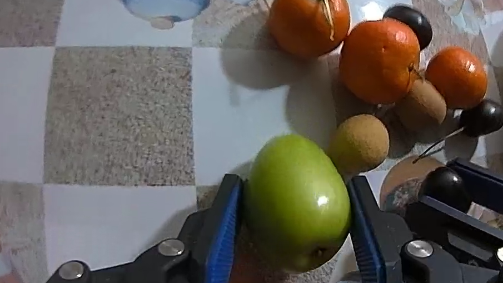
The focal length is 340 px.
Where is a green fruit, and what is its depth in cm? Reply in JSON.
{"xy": [296, 200], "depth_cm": 9.9}
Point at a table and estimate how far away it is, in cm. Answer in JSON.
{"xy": [117, 92], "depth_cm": 13.4}
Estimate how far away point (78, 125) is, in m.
0.124
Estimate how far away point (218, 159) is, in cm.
13.9
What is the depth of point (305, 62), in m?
0.167
